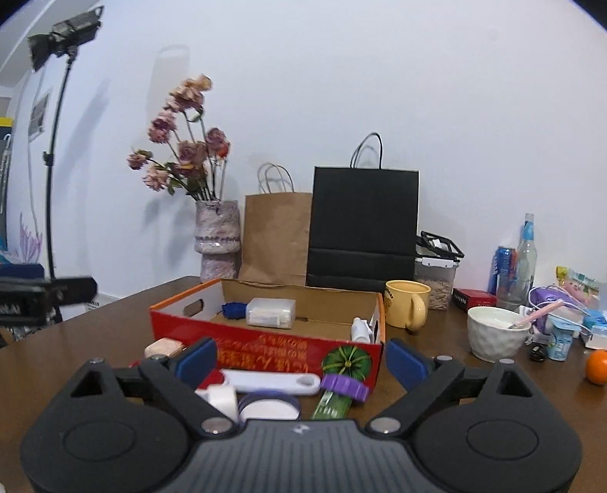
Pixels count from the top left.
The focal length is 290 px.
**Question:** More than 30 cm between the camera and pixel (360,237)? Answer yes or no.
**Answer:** Yes

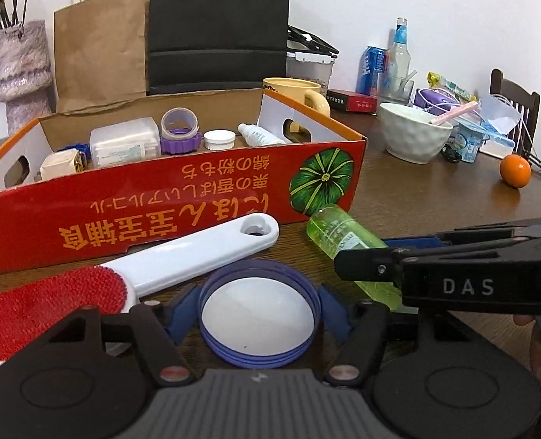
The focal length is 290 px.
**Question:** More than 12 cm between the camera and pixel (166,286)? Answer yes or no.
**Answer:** Yes

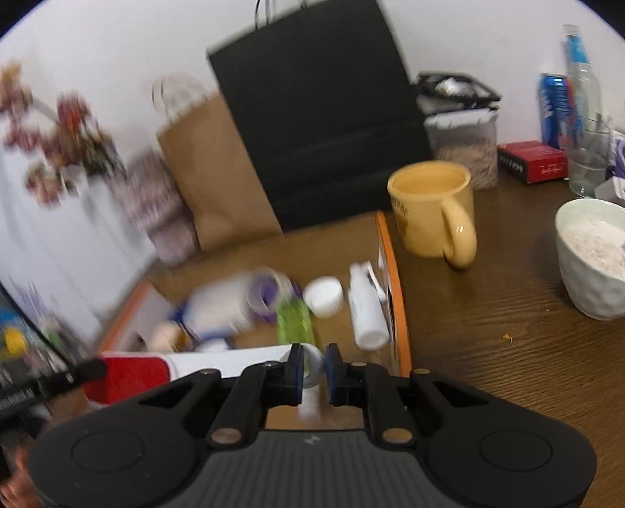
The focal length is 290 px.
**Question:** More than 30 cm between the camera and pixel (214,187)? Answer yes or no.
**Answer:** Yes

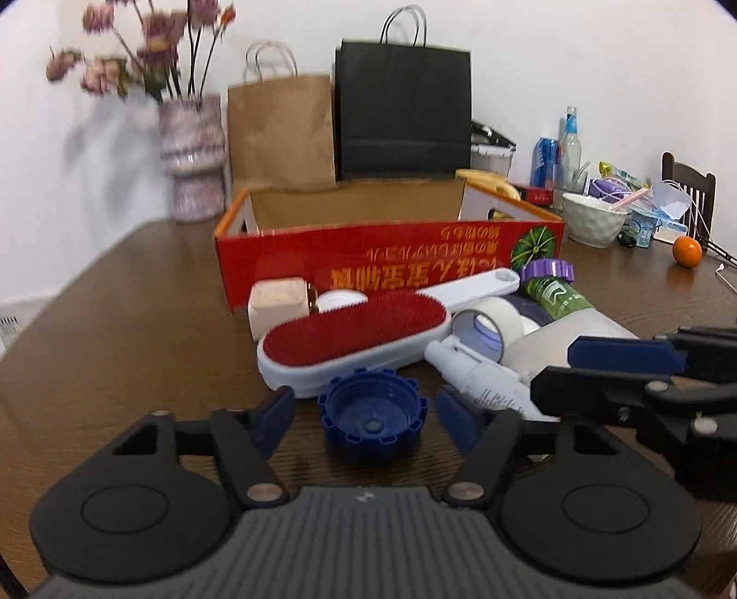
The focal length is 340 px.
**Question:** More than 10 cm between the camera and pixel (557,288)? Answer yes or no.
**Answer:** Yes

